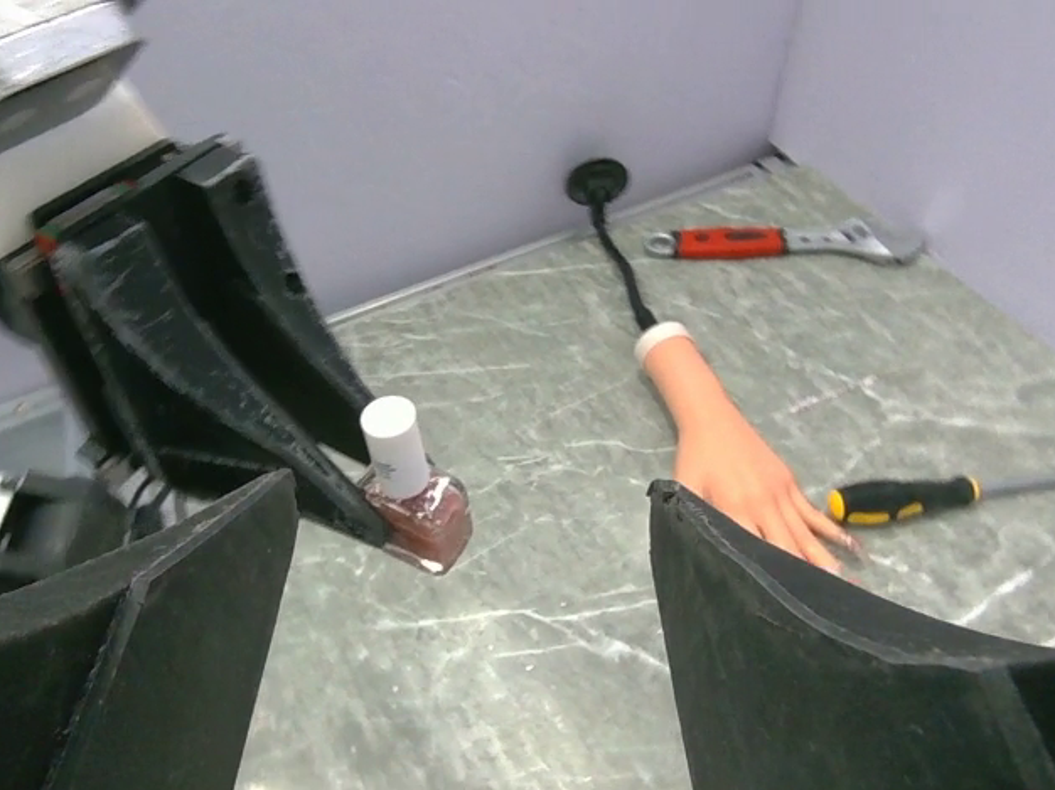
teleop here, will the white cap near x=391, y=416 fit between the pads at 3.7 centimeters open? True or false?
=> true
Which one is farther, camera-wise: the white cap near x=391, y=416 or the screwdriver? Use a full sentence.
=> Looking at the white cap near x=391, y=416 and the screwdriver, the one further back is the screwdriver.
